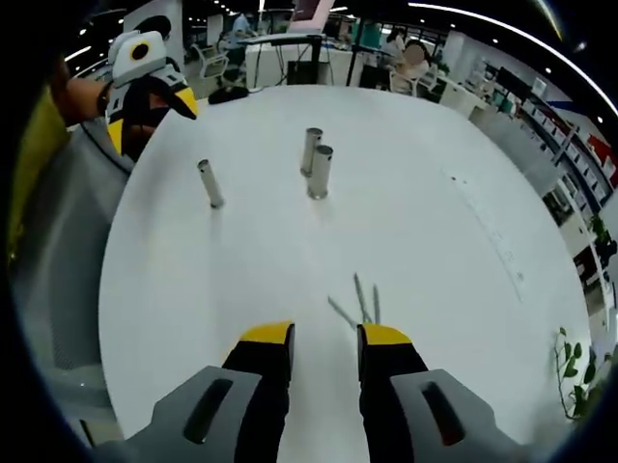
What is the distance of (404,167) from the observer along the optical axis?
30.6cm

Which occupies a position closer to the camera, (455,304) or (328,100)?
(455,304)

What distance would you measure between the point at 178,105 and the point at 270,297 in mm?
226

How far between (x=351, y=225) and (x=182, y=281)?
19.0 cm

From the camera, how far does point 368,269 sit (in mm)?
197

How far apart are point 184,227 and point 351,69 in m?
1.950

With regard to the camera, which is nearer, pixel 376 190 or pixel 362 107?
pixel 376 190

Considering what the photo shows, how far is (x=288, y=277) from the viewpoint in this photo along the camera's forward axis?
184 millimetres

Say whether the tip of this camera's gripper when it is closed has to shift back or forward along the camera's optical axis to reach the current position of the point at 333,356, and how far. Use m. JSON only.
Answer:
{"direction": "forward", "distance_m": 0.023}

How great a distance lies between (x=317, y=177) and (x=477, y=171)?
417 mm

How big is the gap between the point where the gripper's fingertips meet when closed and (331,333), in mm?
41

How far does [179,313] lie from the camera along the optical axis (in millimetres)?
148

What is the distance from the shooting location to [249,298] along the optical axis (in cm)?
16.8

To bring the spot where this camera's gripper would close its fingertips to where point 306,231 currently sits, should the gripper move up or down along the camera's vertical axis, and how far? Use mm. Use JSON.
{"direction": "up", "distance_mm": 65}

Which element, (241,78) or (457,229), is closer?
(457,229)

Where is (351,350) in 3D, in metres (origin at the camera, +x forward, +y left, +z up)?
(0.152, -0.027, -0.098)

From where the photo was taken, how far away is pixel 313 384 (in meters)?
0.133

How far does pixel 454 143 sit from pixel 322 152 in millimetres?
461

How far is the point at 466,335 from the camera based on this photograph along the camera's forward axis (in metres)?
0.162

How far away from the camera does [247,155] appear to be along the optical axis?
277mm

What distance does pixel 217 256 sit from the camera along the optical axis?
18.6 centimetres

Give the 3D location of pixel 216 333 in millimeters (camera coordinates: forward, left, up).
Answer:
(146, 88, -85)

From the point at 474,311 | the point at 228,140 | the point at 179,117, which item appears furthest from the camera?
the point at 179,117

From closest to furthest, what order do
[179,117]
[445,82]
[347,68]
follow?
[179,117], [347,68], [445,82]

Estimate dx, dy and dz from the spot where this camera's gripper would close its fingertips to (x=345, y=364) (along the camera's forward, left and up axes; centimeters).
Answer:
(2.0, -1.8, -4.6)

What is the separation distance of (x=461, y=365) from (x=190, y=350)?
26.4cm

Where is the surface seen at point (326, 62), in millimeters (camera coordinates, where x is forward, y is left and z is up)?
(1413, -75, 1626)
